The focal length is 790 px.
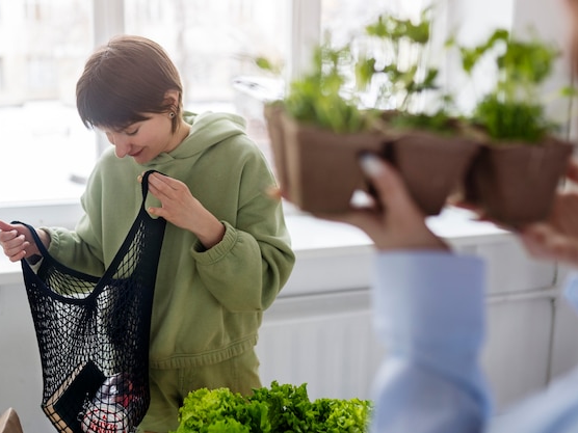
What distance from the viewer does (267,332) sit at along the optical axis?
6.31 ft

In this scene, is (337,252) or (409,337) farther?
(337,252)

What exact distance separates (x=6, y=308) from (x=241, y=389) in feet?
2.10

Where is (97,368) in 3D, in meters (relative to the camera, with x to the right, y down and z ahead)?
(-0.32, 0.25, 1.31)

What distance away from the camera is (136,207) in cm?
143

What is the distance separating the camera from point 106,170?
147 cm

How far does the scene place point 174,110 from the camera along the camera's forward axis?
4.44 ft

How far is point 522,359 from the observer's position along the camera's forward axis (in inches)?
89.6

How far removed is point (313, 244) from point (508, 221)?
125 centimetres

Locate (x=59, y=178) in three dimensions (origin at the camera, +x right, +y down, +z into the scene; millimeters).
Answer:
(-590, -99, 2045)

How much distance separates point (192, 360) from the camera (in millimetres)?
1400

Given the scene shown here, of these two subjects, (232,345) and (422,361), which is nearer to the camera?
(422,361)

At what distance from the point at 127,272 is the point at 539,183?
0.80m

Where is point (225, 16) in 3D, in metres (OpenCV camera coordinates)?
(-0.17, -0.52, 2.07)

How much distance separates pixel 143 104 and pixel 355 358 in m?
1.01

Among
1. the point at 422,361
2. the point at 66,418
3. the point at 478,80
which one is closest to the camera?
the point at 422,361

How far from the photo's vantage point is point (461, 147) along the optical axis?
644 millimetres

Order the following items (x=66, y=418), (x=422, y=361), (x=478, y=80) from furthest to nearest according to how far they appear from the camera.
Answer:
(x=478, y=80) → (x=66, y=418) → (x=422, y=361)

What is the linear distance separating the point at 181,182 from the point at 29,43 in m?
0.85

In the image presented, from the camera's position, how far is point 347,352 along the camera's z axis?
79.6 inches

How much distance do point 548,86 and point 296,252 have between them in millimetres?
795

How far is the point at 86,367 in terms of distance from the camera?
131 centimetres

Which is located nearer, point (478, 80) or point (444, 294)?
point (444, 294)
